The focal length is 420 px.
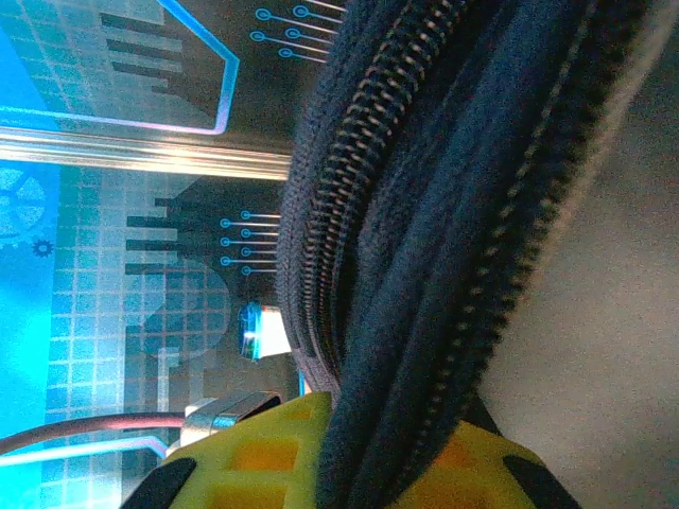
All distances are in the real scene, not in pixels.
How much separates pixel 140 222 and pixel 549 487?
2.613ft

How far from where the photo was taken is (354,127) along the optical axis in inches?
3.09

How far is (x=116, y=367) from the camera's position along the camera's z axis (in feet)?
2.285

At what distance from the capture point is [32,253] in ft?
2.231

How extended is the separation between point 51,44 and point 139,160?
0.262 m

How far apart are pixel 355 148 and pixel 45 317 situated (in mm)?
776

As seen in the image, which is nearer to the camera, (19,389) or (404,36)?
(404,36)

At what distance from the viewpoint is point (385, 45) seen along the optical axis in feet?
0.241

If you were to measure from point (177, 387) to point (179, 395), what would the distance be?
1.3 cm

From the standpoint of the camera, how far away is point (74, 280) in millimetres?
694

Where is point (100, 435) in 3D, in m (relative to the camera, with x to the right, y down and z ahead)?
(-0.395, 0.290, 0.674)

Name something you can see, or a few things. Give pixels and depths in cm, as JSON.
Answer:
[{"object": "zipper track", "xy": [350, 179], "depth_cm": 8.1}]

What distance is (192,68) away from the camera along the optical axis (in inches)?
21.64

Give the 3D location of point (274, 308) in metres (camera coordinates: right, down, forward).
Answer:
(-0.103, 0.076, 0.641)

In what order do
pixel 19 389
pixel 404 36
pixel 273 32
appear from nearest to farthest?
pixel 404 36 → pixel 273 32 → pixel 19 389

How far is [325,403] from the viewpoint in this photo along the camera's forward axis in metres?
0.081

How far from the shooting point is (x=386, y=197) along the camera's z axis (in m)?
0.076
